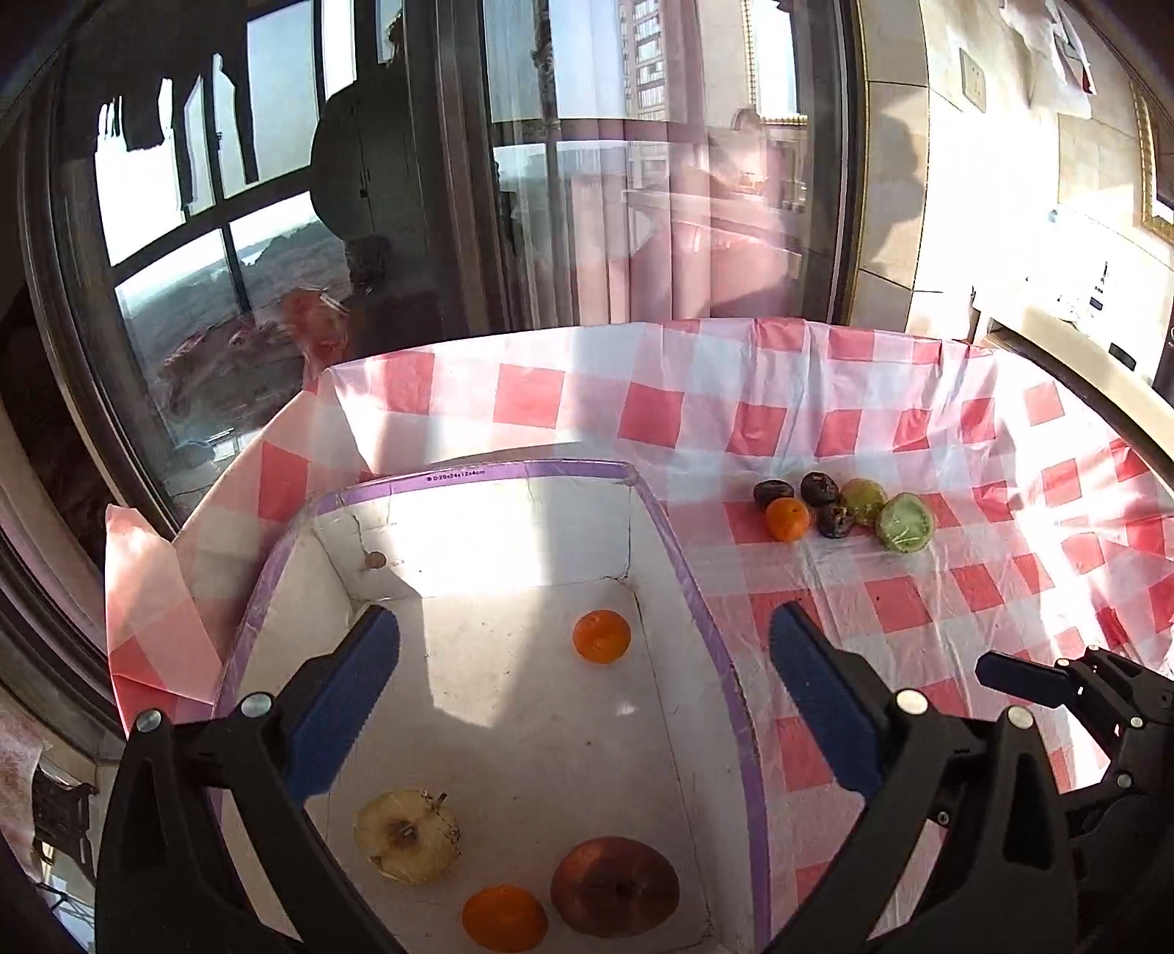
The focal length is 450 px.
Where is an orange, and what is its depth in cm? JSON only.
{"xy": [601, 637], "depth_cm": 29.5}
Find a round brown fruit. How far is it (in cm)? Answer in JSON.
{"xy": [596, 872], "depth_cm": 15.7}
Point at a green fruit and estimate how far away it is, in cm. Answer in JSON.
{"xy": [907, 521], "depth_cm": 34.5}
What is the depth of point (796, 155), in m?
0.492
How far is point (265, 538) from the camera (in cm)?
25.4
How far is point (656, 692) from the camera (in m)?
0.285
